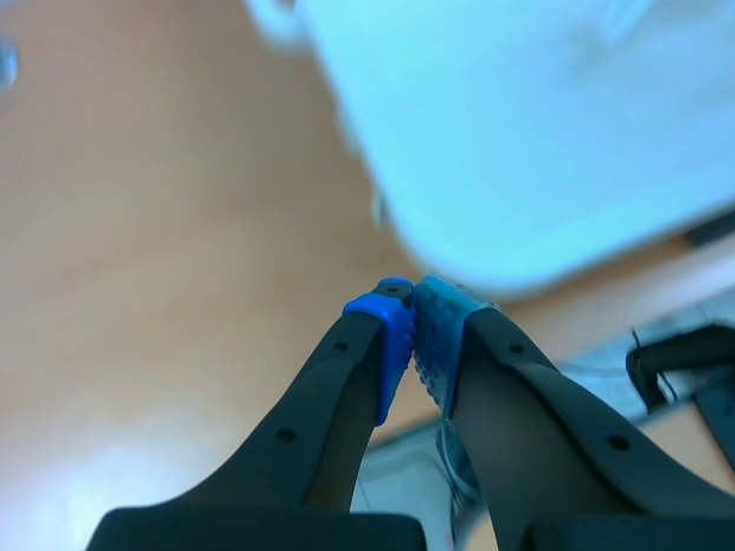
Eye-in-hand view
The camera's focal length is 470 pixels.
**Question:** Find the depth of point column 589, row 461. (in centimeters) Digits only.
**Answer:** 6.3

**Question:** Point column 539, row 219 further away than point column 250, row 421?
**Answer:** nope

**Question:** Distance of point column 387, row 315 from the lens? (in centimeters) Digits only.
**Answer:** 10.9

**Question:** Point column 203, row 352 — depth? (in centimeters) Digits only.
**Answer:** 47.0

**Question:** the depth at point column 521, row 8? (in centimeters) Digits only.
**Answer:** 27.0

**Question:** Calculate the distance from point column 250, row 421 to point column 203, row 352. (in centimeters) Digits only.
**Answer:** 8.6

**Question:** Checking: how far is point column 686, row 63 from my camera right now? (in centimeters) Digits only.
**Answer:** 24.8

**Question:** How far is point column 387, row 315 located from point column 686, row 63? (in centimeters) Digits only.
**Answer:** 25.0

